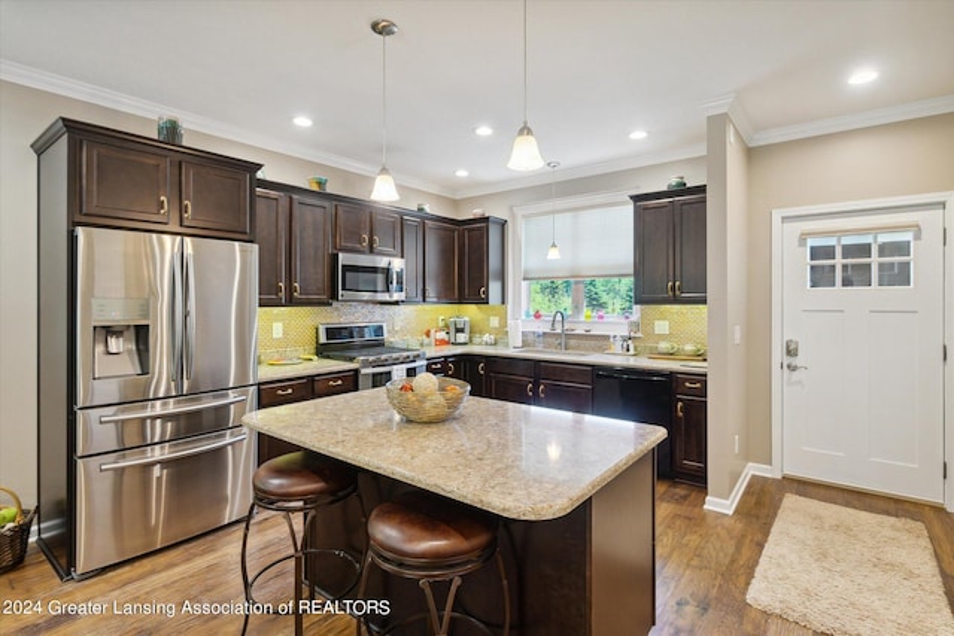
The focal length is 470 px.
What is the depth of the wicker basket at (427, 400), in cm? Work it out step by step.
Edges: (386, 396), (469, 393)
True size ~ 34.9 cm
Apparent size = sqrt((469 - 386)**2 + (396 - 393)**2) = 83 px
Distance = focal length * true size / apparent size = 470 * 34.9 / 83 = 197.6 cm
